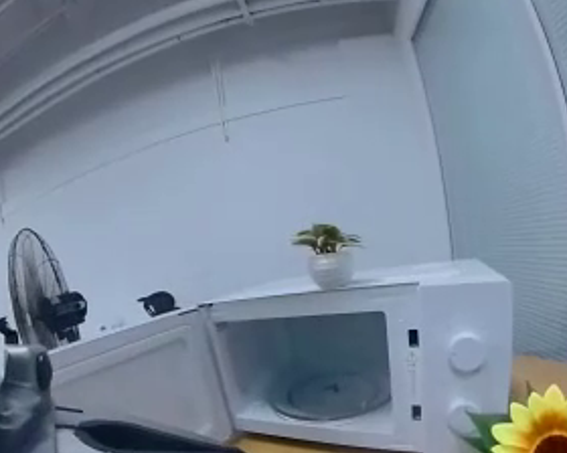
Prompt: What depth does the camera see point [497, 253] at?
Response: 4.2 feet from the camera.

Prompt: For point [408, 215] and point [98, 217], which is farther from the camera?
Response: Point [98, 217], I'd say.

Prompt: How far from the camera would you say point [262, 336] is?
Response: 1.9 feet or so.

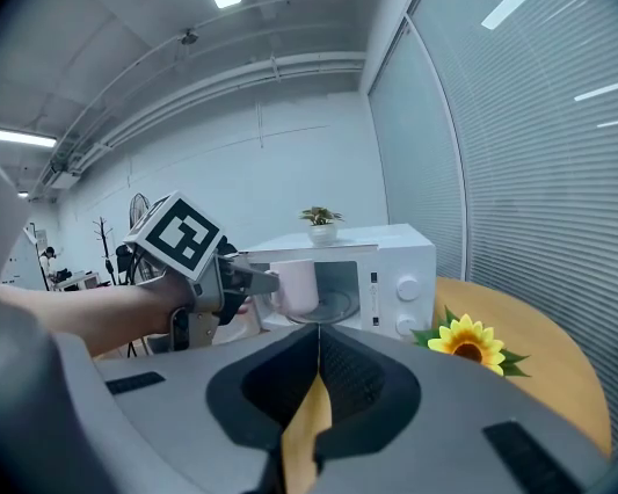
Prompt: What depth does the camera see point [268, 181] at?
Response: 6.6 feet from the camera.

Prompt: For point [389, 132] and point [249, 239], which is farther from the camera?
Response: Point [249, 239], I'd say.

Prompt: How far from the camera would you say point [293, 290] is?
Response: 0.9 feet or so.

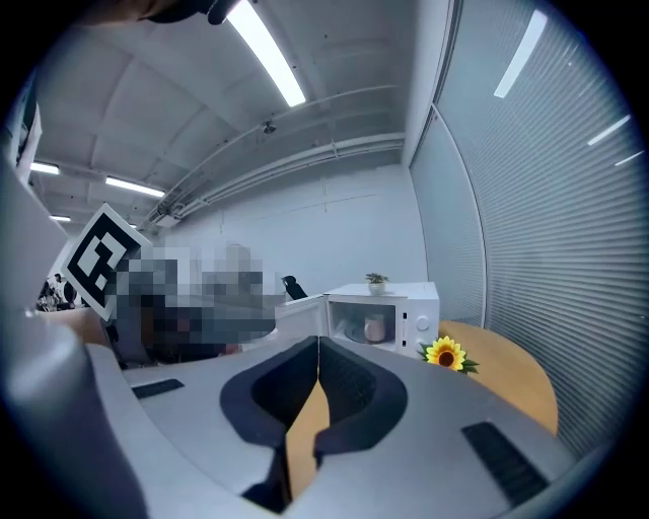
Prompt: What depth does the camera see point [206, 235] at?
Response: 10.9 feet from the camera.

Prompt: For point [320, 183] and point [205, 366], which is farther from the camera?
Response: Point [320, 183], I'd say.

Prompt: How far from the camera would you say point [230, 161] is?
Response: 8.4 feet or so.

